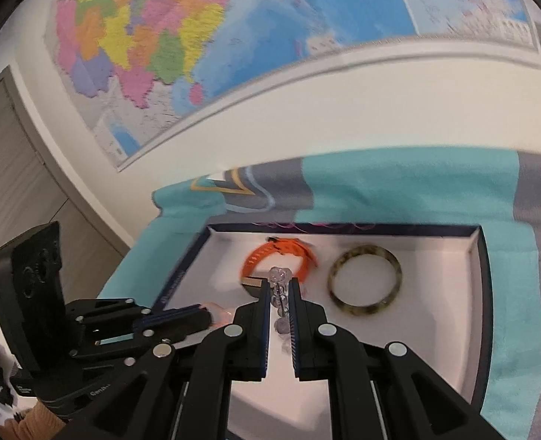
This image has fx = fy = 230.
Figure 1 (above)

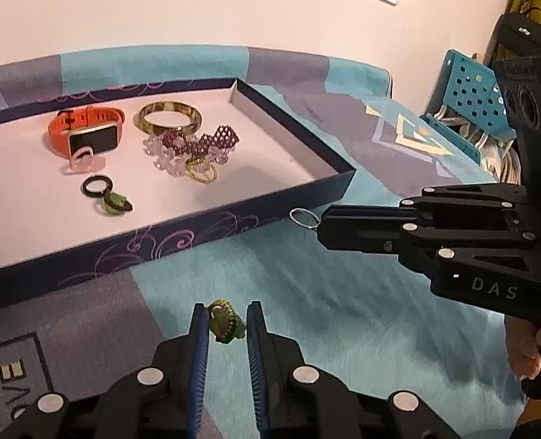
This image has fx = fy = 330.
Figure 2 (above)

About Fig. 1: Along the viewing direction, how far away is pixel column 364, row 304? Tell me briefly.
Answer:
It's 154mm away.
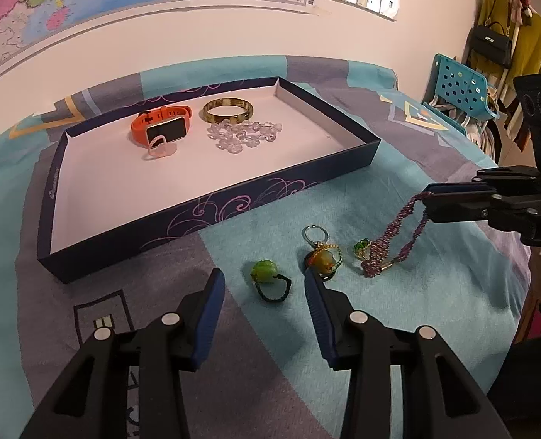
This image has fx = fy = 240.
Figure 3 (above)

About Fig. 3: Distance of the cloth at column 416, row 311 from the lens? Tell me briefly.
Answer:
It's 133mm away.
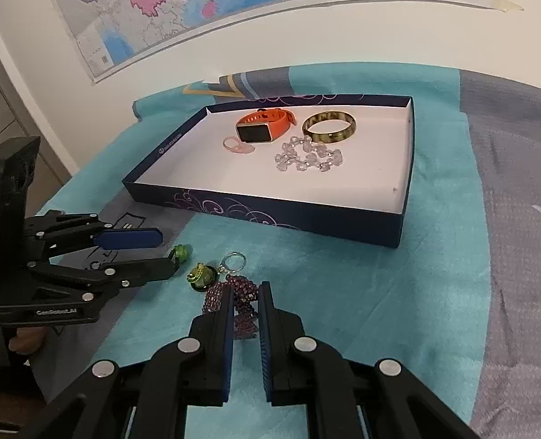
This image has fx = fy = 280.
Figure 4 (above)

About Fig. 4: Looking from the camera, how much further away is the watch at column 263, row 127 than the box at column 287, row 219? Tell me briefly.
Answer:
That's about 95mm.
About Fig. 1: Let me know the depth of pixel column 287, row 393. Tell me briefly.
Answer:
I'd say 129mm.
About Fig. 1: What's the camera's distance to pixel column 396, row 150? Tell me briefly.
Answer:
It's roughly 203mm from the lens.
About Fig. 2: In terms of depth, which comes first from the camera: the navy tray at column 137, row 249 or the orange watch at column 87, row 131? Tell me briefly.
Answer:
That's the navy tray.
